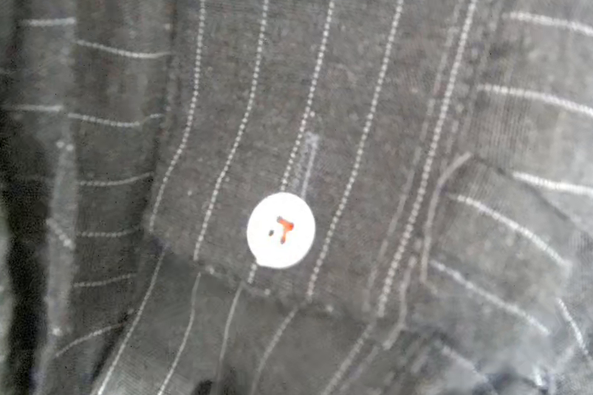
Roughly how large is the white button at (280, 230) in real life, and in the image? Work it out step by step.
Physical size ≈ 1.2 cm
Edge pixels: (269, 195), (292, 265)
Size in pixels = √((292 − 269)² + (265 − 195)²) = 74 px
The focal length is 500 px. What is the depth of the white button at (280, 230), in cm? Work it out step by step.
Depth = focal length × physical size ÷ size in pixels = 500 × 1.2 ÷ 74 = 8.1 cm
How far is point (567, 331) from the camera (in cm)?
9.1
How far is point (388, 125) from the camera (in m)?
0.08
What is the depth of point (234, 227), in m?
0.09
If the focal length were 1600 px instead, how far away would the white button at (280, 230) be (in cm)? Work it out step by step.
Depth = focal length × physical size ÷ size in pixels = 1600 × 1.2 ÷ 74 = 25.9 cm
